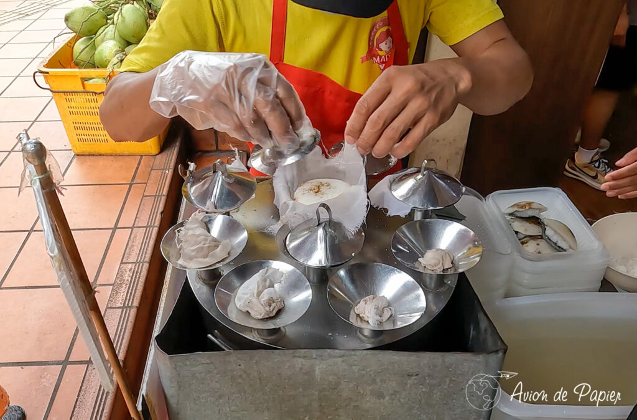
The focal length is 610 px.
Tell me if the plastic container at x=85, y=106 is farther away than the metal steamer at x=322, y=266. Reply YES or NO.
YES
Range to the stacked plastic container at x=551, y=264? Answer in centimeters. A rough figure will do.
Looks like 83 centimeters.
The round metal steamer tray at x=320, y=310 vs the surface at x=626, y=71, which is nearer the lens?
The round metal steamer tray at x=320, y=310 is closest.
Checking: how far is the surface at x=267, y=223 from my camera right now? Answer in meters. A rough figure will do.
It's roughly 0.85 meters from the lens.
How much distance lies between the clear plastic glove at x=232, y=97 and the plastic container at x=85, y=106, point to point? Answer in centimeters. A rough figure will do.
The distance is about 90 centimeters.
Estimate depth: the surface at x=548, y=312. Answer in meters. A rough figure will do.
The depth is 0.82 meters.
